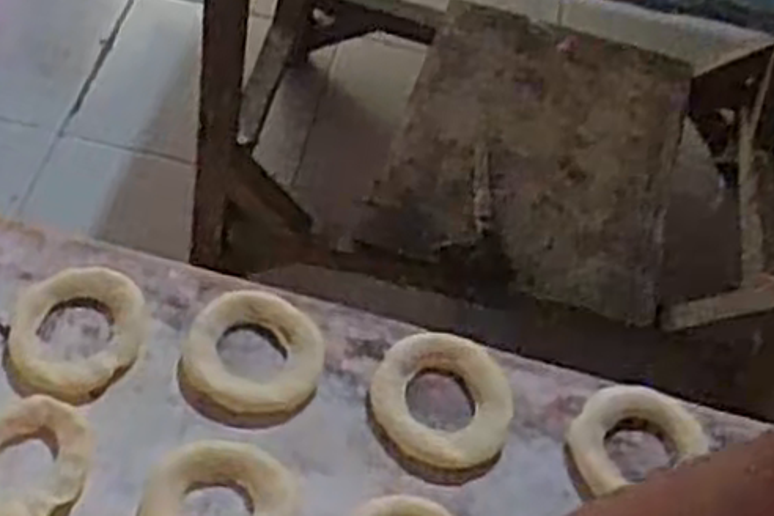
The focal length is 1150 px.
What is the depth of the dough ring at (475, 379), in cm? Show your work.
Endpoints: (369, 400), (513, 400)
Actual size ≈ 6.7 cm
Size in the image = 513 - 369 = 144 px
Depth = focal length · actual size / size in the image = 1150 · 6.7 / 144 = 53.5 cm
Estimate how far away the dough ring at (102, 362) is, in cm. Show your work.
Endpoints: (7, 334), (145, 334)
Actual size ≈ 6.4 cm
Size in the image = 145 - 7 = 138 px
Depth = focal length · actual size / size in the image = 1150 · 6.4 / 138 = 53.3 cm
